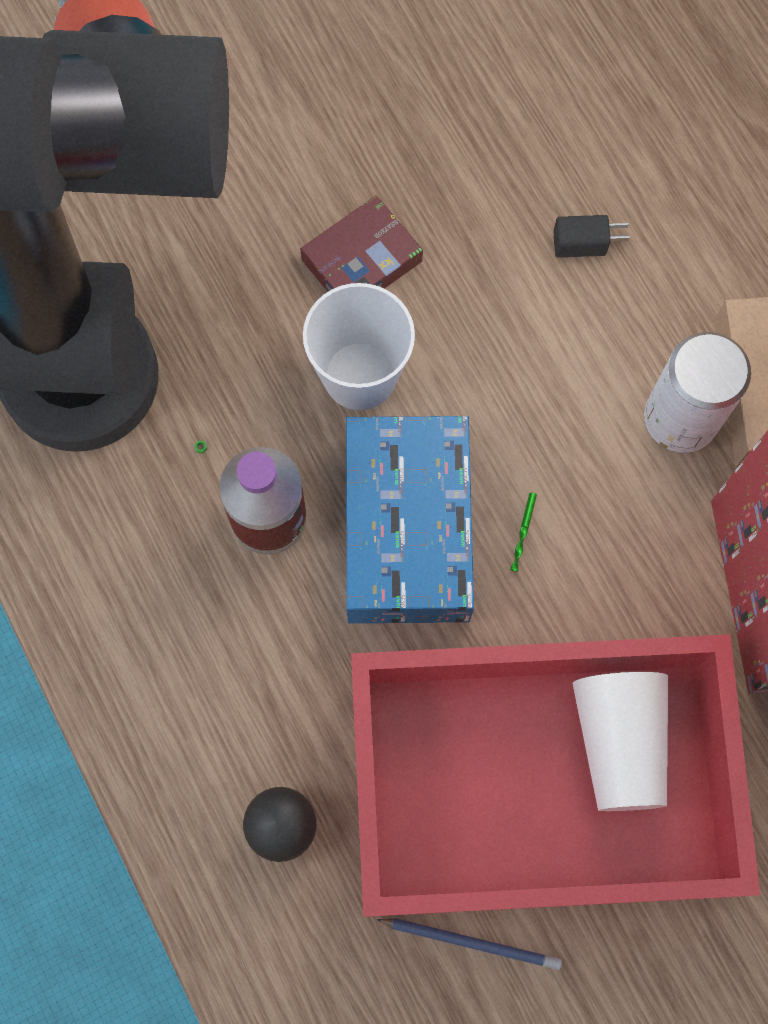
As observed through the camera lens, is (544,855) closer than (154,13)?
Yes

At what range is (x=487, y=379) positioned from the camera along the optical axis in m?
1.313

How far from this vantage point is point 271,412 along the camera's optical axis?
130.4 cm

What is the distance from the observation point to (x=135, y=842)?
120.6 centimetres

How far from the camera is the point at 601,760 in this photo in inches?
45.87

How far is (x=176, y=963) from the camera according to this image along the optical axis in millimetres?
1181

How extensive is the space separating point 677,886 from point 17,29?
3.186 ft

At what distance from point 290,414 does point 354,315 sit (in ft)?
0.343

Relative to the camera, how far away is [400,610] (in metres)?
1.203

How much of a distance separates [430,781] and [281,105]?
635 millimetres

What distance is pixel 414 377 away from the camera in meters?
1.313

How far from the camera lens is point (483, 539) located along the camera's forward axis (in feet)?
4.181

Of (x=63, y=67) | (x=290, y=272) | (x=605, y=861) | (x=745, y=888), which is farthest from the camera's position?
(x=290, y=272)

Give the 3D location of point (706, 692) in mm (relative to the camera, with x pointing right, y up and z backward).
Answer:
(262, -147, -1211)

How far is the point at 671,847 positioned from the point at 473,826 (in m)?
0.161

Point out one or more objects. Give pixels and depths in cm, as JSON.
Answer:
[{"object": "box", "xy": [408, 520], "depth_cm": 121.6}]

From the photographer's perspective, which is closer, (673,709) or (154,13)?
(673,709)

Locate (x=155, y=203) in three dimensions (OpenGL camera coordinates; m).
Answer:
(-0.208, 0.281, -1.357)
